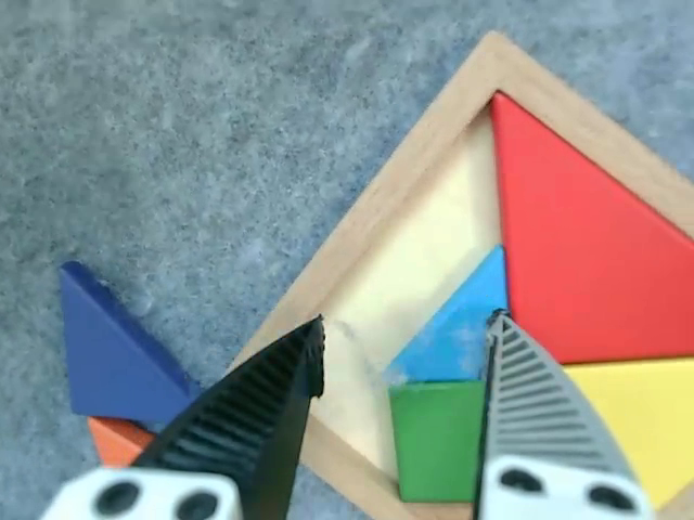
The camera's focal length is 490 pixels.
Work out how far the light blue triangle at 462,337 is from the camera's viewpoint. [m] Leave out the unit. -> 0.126
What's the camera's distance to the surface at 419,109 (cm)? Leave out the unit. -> 12.7
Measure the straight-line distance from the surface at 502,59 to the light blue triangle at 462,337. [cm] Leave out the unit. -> 6.8
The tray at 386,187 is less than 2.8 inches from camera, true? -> no
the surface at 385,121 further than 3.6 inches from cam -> yes
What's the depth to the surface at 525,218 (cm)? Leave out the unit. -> 11.8
